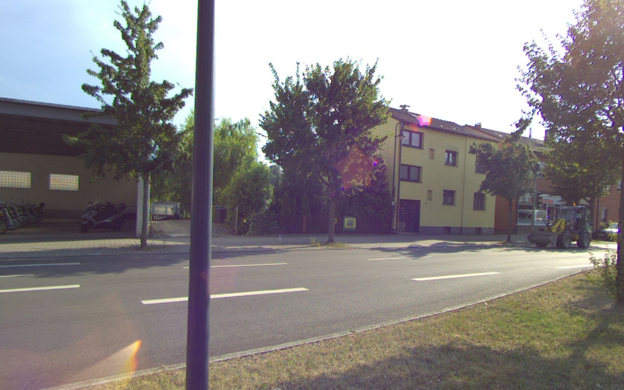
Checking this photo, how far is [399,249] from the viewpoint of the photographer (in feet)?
51.1

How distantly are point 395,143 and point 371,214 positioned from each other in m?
4.75

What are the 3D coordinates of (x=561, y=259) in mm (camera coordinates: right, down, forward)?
(8769, 2167, 13474)

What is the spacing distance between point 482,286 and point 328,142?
33.4ft

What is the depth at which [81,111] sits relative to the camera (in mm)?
12950

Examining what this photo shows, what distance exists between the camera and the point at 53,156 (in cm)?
3122

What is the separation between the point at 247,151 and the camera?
26427mm

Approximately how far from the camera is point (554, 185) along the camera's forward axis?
30.1 metres

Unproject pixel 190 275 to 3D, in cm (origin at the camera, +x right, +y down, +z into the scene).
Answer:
(-261, 165, 808)

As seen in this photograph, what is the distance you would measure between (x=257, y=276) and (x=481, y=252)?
34.2ft

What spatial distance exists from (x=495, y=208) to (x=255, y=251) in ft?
89.3

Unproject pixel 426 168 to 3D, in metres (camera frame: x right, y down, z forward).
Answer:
(7.96, -1.74, 26.70)

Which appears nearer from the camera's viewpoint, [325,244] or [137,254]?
[137,254]

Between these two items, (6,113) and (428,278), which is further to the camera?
(6,113)

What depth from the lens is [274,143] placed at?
16.2 meters

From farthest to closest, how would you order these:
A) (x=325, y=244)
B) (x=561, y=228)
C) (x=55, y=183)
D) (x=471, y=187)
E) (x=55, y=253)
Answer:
(x=55, y=183), (x=471, y=187), (x=561, y=228), (x=325, y=244), (x=55, y=253)

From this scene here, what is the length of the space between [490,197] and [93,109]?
2757 cm

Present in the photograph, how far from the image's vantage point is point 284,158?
17.2 metres

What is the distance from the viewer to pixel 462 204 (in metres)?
28.6

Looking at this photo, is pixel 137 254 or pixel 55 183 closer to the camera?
pixel 137 254

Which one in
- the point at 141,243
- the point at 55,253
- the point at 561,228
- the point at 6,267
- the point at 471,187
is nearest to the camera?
the point at 6,267

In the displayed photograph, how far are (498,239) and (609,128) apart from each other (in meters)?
19.0

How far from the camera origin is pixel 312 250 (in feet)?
46.0
